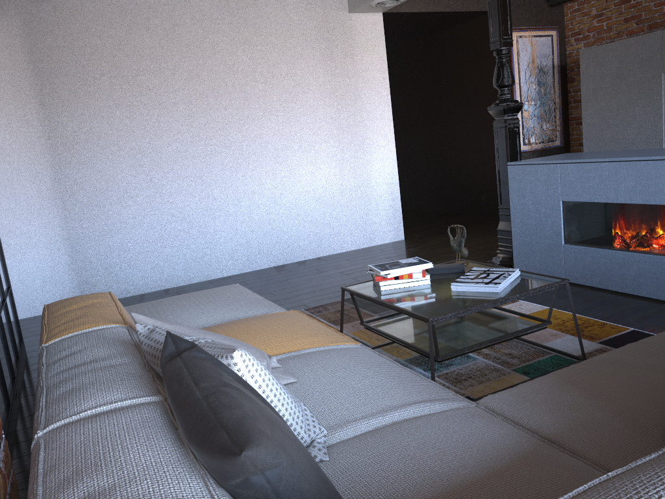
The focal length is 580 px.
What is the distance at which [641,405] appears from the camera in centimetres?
141

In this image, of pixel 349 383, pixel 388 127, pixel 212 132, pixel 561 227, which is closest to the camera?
pixel 349 383

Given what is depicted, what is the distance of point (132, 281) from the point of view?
522cm

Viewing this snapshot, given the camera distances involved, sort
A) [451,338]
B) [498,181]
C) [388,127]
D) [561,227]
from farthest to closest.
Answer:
[388,127] > [498,181] > [561,227] > [451,338]

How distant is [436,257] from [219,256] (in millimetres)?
2054

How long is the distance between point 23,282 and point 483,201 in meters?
5.30

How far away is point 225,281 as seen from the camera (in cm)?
539

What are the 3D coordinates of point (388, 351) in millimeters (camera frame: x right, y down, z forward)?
(295, 523, 3057)

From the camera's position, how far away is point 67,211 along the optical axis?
4.93 m

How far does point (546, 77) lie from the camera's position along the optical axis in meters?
7.02

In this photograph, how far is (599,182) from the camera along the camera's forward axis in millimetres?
3560

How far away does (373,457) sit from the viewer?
1.29 meters

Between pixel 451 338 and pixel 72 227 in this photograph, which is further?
pixel 72 227

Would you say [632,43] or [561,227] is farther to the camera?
[632,43]

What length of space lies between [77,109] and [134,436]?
14.9ft

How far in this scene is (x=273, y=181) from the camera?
570 cm

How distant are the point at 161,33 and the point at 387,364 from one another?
428 cm

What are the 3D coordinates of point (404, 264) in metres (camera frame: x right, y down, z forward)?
(0.35, 0.06, 2.81)

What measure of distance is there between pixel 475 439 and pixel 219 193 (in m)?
4.48

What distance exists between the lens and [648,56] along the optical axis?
5.52 metres

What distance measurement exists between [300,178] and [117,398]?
473 cm

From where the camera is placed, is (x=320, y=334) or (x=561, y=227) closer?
(x=320, y=334)

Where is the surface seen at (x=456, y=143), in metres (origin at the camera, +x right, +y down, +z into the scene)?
(1.66, -1.46, 7.68)
